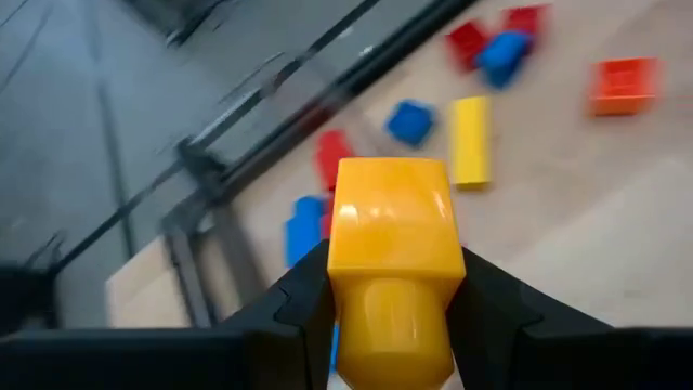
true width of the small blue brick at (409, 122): 34 mm
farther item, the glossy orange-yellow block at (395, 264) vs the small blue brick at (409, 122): The small blue brick
